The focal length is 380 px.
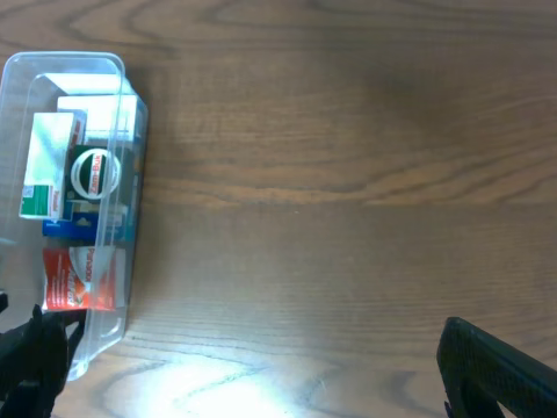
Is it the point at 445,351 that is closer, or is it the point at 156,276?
the point at 445,351

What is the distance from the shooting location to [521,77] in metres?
0.45

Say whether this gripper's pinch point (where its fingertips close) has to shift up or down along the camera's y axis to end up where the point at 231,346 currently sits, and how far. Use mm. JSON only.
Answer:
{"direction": "down", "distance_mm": 120}

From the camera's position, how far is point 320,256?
0.43 meters

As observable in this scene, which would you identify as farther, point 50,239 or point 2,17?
point 2,17

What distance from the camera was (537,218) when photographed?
1.400 feet

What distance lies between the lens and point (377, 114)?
1.470 feet

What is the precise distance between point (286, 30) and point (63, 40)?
11.55 inches

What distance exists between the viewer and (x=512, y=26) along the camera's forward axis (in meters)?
0.46

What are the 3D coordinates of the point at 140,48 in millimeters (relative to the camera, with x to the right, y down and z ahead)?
(-177, -207, 469)

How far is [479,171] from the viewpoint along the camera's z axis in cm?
43.5

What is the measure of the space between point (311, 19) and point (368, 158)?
18.9cm

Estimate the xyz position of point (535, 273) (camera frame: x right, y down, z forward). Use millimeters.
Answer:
(273, 69, 419)

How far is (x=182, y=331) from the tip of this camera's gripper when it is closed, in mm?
360

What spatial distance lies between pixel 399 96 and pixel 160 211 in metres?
0.31

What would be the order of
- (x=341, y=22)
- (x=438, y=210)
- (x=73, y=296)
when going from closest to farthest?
(x=73, y=296) < (x=438, y=210) < (x=341, y=22)

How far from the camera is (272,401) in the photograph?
41.1 centimetres

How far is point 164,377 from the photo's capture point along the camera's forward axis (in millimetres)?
417

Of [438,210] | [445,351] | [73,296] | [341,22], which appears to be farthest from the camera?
[341,22]

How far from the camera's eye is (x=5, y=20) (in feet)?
1.58

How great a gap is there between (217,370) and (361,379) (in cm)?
15.7

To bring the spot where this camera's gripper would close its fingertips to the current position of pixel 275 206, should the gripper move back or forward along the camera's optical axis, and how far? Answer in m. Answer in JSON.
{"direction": "forward", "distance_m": 0.343}

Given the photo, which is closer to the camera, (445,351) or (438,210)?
(445,351)

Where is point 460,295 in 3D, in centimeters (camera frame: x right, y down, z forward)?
(19.5, 9.3, 41.9)

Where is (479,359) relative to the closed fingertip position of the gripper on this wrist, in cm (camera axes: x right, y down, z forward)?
(4.9, -0.3, -1.3)

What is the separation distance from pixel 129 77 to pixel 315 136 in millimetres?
247
